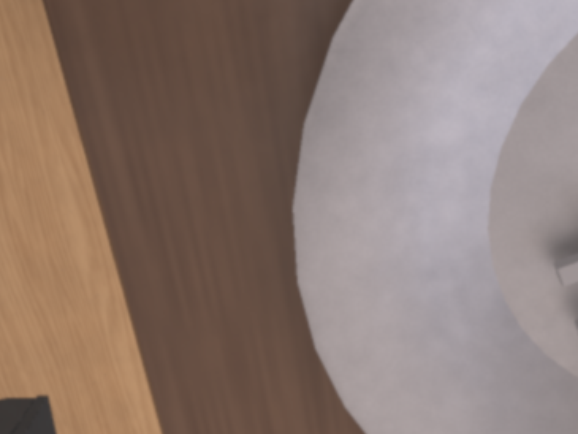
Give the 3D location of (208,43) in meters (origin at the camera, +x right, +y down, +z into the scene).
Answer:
(-0.021, -0.046, 0.179)

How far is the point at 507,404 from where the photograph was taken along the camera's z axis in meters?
0.212

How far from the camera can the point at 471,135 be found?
175 mm

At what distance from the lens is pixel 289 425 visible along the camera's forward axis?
23.7 centimetres

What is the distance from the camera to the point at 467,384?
0.208 meters

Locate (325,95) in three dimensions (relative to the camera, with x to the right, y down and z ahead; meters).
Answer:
(0.009, -0.029, 0.158)

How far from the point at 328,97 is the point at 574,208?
8.2 centimetres

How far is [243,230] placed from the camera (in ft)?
0.667

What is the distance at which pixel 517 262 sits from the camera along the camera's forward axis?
0.640ft

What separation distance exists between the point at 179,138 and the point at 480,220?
3.49 inches

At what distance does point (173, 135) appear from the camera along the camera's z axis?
0.192m

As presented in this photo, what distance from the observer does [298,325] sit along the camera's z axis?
8.56 inches

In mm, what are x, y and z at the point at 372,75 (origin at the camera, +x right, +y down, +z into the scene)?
(20, -34, 158)

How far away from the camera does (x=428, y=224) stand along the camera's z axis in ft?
0.610
